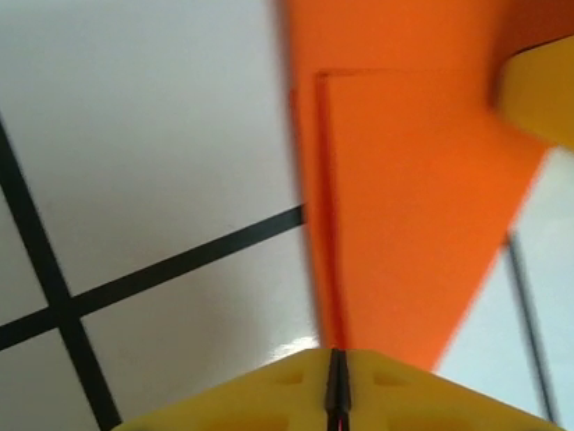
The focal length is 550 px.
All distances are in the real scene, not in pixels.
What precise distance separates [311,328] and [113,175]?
52 mm

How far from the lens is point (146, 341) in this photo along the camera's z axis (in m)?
0.107

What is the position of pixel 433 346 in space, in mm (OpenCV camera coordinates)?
(35, 31, 133)

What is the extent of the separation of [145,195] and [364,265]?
0.049m

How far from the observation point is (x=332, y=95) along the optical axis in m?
0.115

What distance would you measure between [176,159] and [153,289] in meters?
0.025

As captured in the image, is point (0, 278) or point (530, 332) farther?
point (530, 332)

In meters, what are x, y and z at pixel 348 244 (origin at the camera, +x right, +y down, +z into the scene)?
(0.014, 0.006, 0.121)

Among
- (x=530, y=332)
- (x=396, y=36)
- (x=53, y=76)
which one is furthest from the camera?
(x=530, y=332)

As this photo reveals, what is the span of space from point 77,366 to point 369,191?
0.066 m

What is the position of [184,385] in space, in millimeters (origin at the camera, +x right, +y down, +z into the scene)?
(-20, 33, 111)

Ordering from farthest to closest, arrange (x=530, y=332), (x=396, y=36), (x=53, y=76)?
(x=530, y=332) > (x=396, y=36) > (x=53, y=76)

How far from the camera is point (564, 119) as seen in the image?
111mm

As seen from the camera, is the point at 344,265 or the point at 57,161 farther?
the point at 344,265

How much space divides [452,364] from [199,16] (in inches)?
3.91

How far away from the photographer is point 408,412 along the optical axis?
72 millimetres

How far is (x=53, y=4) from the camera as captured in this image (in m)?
0.094

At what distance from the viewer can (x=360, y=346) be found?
124 millimetres

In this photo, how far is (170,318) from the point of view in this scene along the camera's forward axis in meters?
0.108

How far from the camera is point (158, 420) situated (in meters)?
0.071

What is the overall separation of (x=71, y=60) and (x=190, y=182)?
0.030 meters

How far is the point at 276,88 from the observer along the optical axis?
111mm
